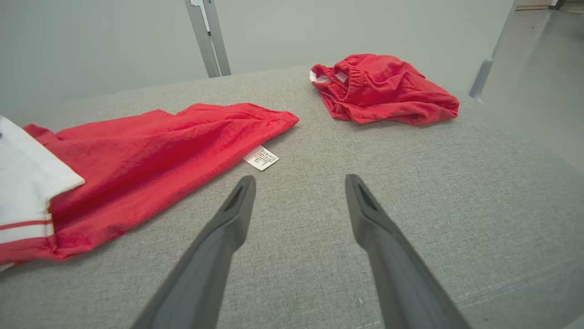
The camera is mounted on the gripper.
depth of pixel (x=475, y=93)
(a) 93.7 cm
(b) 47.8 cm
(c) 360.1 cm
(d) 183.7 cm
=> a
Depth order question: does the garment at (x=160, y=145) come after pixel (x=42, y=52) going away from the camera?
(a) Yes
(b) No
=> b
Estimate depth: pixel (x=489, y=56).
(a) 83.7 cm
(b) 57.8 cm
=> a
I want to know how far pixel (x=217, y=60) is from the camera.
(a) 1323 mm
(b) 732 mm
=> b
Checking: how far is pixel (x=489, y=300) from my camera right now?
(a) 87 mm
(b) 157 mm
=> b
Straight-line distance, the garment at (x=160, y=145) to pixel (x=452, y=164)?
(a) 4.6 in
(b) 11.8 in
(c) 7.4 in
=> b
